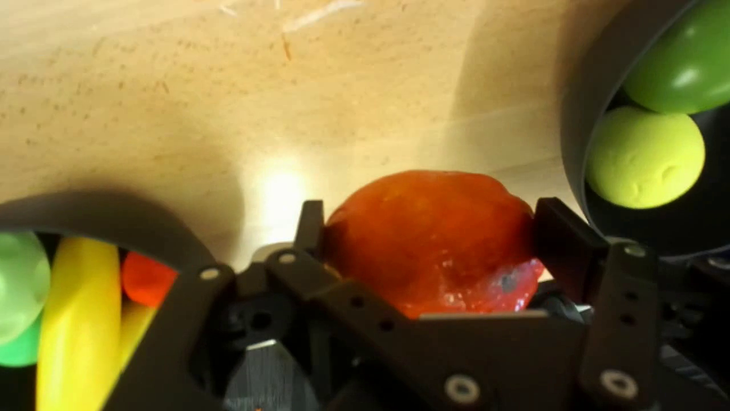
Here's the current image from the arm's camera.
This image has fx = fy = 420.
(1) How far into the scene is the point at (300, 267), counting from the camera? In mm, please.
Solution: Roughly 110 mm from the viewpoint.
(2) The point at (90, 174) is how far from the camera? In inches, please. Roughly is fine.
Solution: Maybe 9 in.
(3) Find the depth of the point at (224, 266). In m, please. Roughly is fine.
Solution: About 0.11 m.
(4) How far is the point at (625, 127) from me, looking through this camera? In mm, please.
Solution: It's about 227 mm away.
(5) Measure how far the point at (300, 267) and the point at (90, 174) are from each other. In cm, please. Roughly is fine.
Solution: About 20 cm.
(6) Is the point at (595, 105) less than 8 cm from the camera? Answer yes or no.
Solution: No
